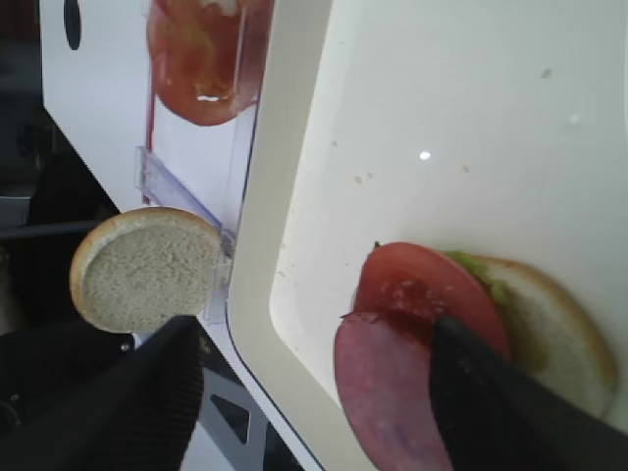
The distance separating the surface at (203, 87) and the tomato slice at (422, 286) is roughly 6 inches.
In the depth comparison of the surface at (203, 87) and the patty at (388, 393), the closer one is the patty at (388, 393).
The tomato slice at (422, 286) lies at roughly 6 inches from the camera.
